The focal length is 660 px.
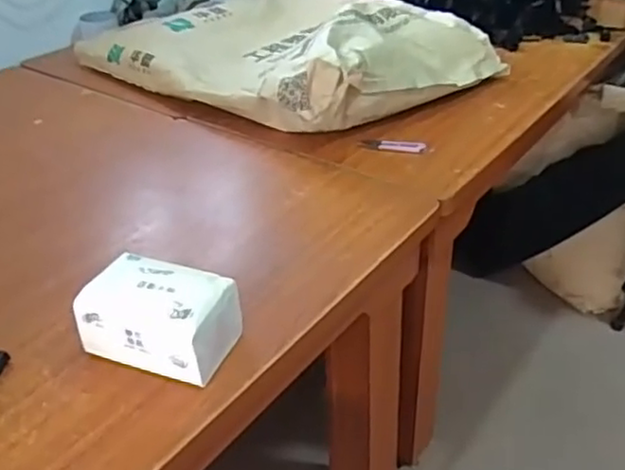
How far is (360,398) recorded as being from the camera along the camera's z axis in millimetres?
977

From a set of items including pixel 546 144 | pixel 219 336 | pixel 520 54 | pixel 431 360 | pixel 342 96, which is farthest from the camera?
pixel 546 144

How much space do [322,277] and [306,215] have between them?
0.420ft

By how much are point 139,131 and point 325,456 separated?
62.2 centimetres

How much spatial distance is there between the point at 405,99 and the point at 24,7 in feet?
2.592

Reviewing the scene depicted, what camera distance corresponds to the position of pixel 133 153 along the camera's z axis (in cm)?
103.3

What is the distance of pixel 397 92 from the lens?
3.335 feet

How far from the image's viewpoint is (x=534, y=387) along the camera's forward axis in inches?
48.40

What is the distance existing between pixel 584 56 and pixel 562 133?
234mm

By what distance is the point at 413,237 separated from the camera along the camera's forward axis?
2.711 feet

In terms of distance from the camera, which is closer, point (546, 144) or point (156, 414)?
point (156, 414)

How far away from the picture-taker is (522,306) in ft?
5.285

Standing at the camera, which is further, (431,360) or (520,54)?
(520,54)

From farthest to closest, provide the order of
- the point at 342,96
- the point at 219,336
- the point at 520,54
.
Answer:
the point at 520,54
the point at 342,96
the point at 219,336

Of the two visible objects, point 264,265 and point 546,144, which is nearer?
point 264,265

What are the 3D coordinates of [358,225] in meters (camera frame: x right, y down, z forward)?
(0.057, -0.011, 0.815)

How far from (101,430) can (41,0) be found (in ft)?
3.340

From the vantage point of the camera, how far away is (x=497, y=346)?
162.9 centimetres

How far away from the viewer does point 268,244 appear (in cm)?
80.1

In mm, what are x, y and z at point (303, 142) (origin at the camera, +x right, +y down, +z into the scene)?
(-14, -142, 1006)

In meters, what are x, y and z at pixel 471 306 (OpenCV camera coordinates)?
(0.387, 0.173, 1.626)

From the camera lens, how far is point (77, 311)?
621 millimetres

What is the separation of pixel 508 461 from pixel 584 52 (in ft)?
2.554
